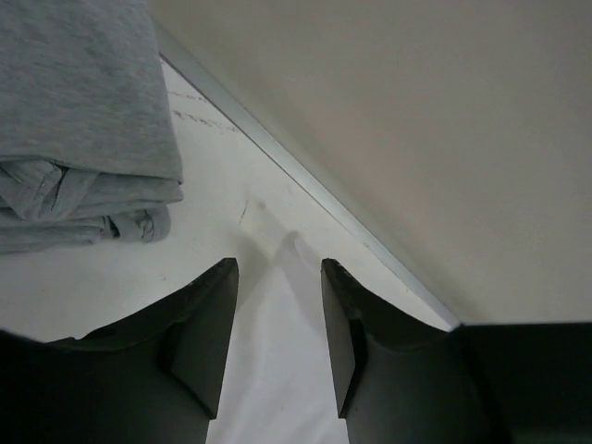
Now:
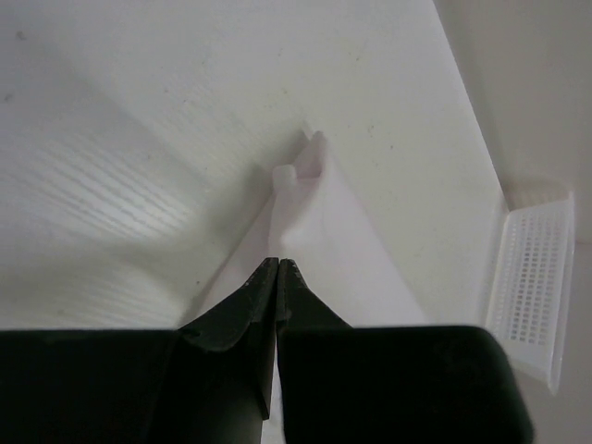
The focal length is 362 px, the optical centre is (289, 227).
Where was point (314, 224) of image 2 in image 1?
out of view
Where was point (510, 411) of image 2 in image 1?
on the gripper
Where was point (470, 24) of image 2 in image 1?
[428, 268]
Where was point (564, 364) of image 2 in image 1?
out of view
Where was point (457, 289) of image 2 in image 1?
out of view
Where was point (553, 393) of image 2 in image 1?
out of view
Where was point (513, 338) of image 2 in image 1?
out of view
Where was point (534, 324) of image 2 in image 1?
out of view
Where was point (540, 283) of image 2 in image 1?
out of view
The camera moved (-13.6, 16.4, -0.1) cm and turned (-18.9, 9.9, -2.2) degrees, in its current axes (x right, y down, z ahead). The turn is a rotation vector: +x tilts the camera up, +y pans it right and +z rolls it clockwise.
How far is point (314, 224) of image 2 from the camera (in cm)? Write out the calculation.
In image 1: out of view, so can't triangulate
Estimated depth: about 26.4 cm
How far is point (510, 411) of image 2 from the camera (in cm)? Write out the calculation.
In image 1: it moves with the camera, so can't triangulate
Estimated depth: about 2.9 cm
